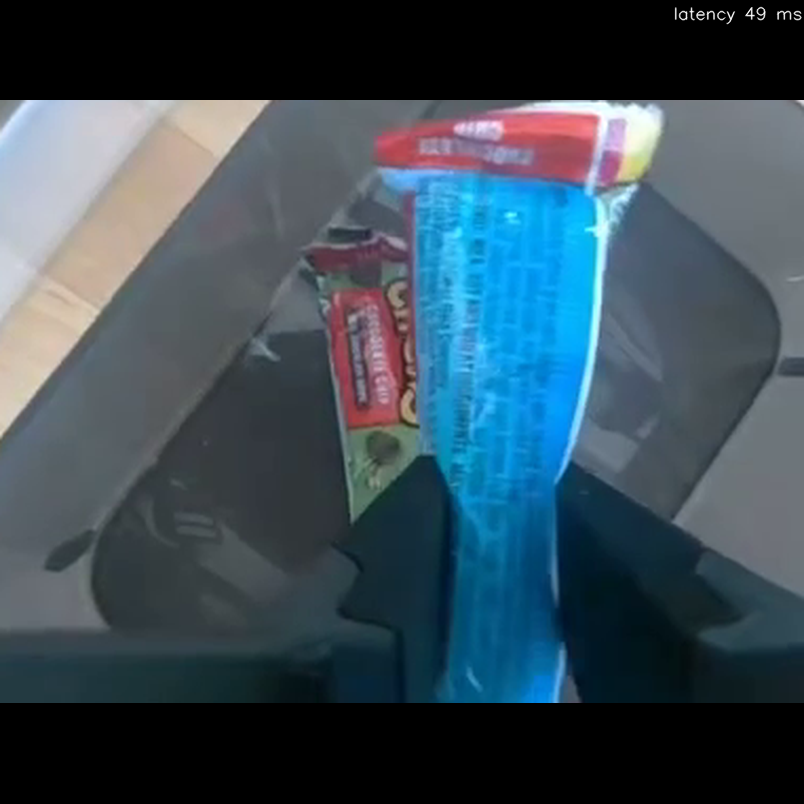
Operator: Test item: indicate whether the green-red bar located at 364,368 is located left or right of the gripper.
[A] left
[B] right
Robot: A
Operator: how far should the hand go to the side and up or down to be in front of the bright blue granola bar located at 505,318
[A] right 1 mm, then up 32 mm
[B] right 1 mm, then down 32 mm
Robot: A
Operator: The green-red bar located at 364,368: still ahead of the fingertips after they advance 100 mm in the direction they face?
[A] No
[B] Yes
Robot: A
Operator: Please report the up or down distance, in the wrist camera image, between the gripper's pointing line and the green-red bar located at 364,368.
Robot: Up 6 mm
